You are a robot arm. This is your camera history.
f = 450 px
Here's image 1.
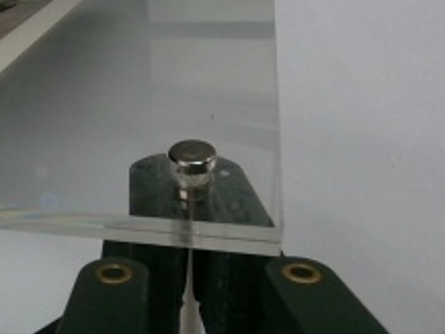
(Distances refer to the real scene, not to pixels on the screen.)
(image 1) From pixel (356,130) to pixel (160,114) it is 75 millimeters.
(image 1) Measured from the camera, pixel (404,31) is 215 millimeters away.
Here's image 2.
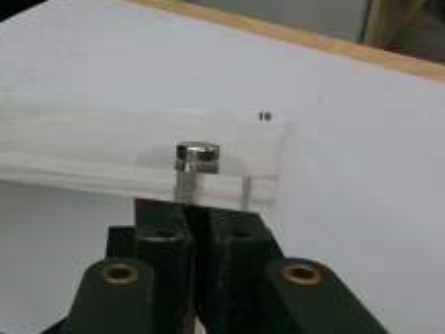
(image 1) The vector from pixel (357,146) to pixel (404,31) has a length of 76 millimeters.
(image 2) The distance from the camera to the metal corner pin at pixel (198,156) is 92 millimeters.
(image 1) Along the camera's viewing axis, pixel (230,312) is 77 millimeters out.
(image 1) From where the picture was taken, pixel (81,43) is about 217 millimeters away.
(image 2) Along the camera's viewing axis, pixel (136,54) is 379 millimeters out.
